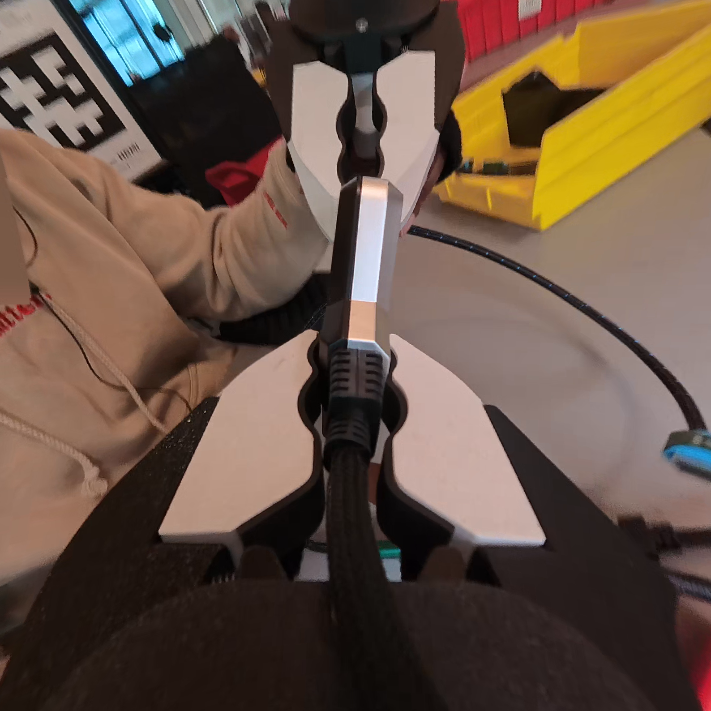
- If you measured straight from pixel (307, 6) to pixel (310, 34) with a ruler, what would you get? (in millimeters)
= 17
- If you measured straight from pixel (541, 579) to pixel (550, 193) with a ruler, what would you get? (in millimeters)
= 401
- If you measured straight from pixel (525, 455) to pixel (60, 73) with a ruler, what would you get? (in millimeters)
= 894
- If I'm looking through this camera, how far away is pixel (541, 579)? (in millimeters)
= 57
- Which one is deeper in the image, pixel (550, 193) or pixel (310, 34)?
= pixel (550, 193)
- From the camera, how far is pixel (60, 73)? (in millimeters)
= 607
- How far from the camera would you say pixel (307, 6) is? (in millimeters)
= 175
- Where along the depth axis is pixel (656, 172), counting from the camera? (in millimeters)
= 389
